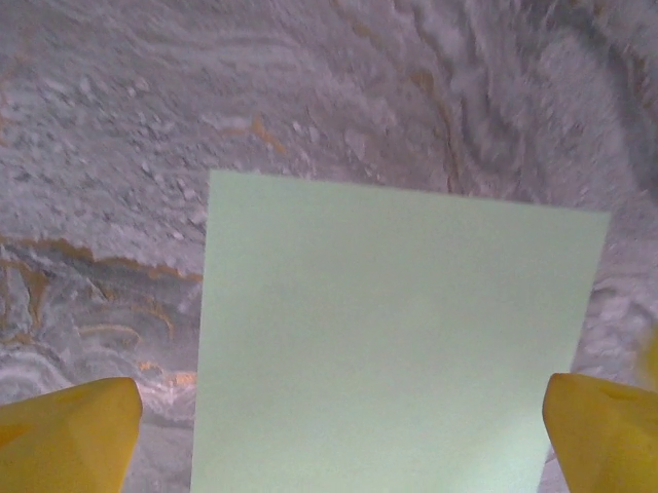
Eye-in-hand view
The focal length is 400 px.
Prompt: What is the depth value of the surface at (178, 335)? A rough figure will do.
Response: roughly 131 mm

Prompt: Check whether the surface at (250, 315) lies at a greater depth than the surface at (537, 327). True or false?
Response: false

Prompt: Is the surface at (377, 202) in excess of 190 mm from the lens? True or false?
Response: false

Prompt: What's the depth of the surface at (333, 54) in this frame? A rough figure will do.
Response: roughly 129 mm

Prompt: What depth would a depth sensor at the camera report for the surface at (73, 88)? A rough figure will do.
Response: roughly 105 mm

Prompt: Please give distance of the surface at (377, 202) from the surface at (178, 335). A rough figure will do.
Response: roughly 82 mm

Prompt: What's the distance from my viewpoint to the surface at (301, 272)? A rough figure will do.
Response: roughly 143 mm

